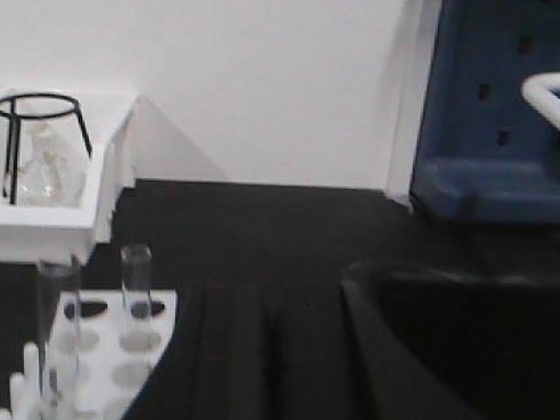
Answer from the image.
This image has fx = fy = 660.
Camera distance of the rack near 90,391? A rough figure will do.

The camera is 34 cm from the rack near 90,391.

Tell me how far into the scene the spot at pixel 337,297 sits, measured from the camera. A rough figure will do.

Close to 11 cm.

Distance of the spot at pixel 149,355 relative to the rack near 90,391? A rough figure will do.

Approximately 4 cm.

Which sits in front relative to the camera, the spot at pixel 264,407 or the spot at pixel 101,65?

The spot at pixel 264,407 is nearer the lens.

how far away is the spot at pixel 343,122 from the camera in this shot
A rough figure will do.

80 cm or so.

